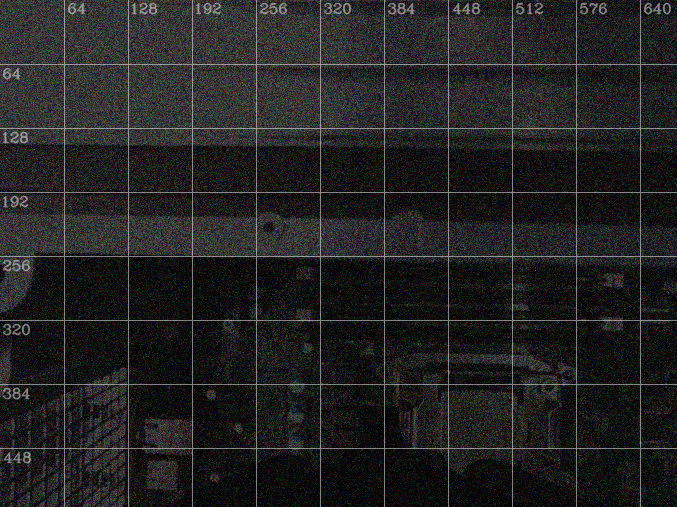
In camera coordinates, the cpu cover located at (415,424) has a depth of 21.1cm.
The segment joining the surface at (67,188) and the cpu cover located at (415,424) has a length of 18.9cm.
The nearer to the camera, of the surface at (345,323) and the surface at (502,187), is the surface at (502,187).
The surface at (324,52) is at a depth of 24.1cm.
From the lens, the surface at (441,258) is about 7.0cm away.
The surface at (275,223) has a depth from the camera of 7.0cm.
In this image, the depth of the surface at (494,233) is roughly 6.9cm.
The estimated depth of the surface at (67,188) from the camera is 7.1cm.
